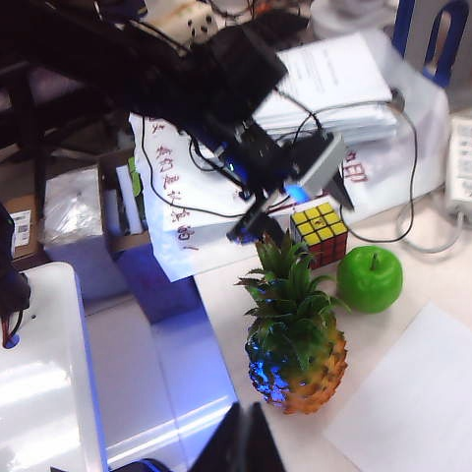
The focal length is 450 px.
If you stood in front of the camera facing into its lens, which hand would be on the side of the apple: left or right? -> left
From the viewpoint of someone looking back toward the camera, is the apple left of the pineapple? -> yes
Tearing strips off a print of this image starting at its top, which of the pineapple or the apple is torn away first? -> the apple
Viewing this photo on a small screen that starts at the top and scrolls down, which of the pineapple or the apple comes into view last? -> the pineapple
